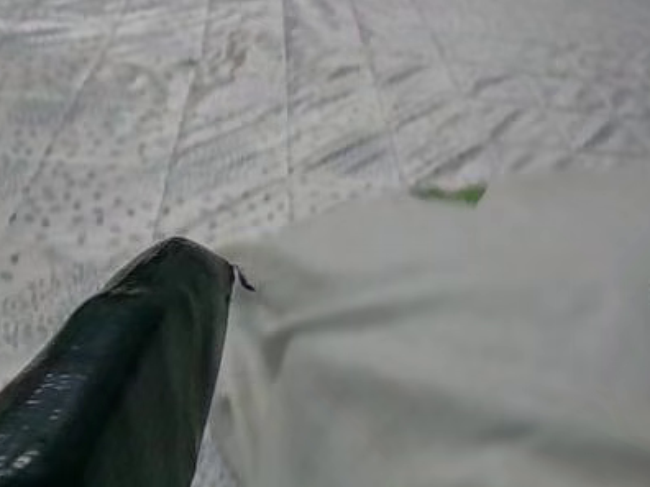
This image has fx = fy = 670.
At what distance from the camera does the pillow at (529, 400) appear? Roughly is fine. 22 cm from the camera.
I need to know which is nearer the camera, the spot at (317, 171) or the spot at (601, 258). The spot at (601, 258), by the look of it.
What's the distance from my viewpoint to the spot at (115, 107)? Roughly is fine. Close to 64 cm.
